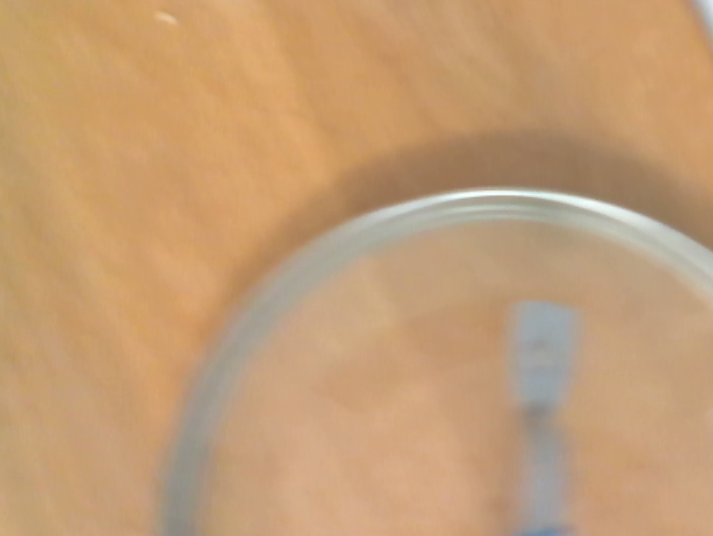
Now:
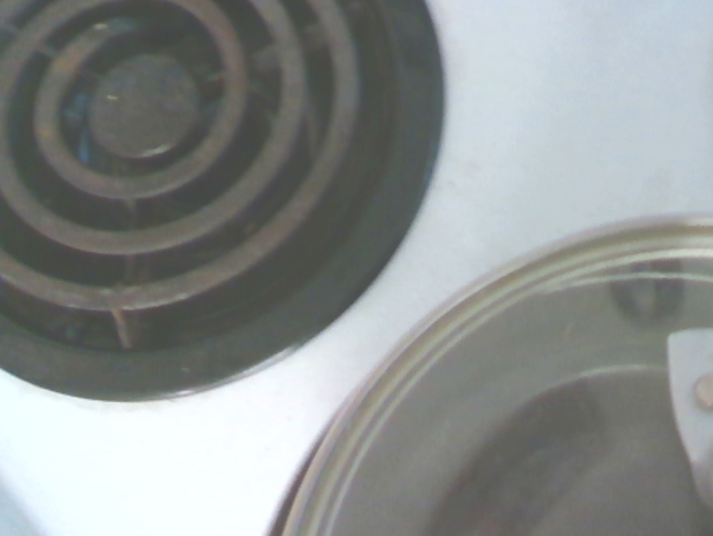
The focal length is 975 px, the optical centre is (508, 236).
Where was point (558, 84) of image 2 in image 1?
out of view
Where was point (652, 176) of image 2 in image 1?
out of view
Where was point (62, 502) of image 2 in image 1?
out of view
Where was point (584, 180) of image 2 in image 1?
out of view
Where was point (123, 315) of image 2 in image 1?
out of view
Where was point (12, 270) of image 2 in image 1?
out of view
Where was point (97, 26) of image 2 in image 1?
out of view
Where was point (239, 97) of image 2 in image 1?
out of view
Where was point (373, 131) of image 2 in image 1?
out of view
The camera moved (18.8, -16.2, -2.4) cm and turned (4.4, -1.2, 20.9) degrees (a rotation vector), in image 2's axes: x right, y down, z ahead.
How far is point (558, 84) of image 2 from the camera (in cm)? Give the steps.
In image 1: out of view, so can't triangulate
Depth by eye ≈ 31.0 cm
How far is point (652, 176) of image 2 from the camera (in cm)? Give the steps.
In image 1: out of view, so can't triangulate
Depth by eye ≈ 30.1 cm
